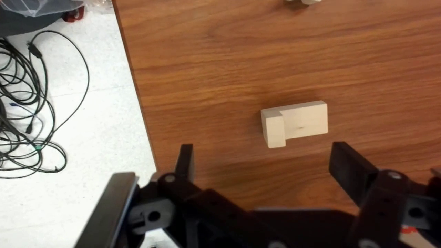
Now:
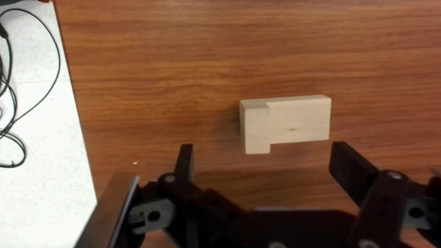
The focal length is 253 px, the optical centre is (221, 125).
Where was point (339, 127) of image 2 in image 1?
[336, 122]
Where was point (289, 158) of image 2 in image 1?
[301, 148]
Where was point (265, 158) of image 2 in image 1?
[283, 149]
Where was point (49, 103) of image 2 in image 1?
[82, 112]
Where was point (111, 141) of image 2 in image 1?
[170, 146]
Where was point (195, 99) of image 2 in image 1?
[229, 111]
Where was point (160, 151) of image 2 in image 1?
[205, 150]
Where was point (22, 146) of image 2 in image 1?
[63, 152]
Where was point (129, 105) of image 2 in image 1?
[182, 120]
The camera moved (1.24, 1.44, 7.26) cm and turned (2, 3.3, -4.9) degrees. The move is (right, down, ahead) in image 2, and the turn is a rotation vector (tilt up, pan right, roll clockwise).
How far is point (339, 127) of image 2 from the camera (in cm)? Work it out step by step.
In image 1: (336, 122)
Lens distortion: small
With the camera's turn undone = (336, 122) rotated by (-2, -3.3, 4.9) degrees = (318, 140)
Shift in x = 318 − 339 = -21 px
Pixels from centre = 318 − 221 = 97 px
Depth = (focal length × move right − pixels from centre × move ahead) ÷ shift = (253 × 1.24 − 97 × 7.26) ÷ (-21) = (313.72 − 704.22) ÷ (-21) = -390.5 ÷ (-21) = 18.6 cm
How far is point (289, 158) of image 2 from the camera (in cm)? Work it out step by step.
In image 1: (301, 148)
Lens distortion: small
With the camera's turn undone = (301, 148) rotated by (-2, -3.3, 4.9) degrees = (283, 163)
Shift in x = 283 − 289 = -6 px, too small to triangulate
Estimated depth ≈ 19.8 cm
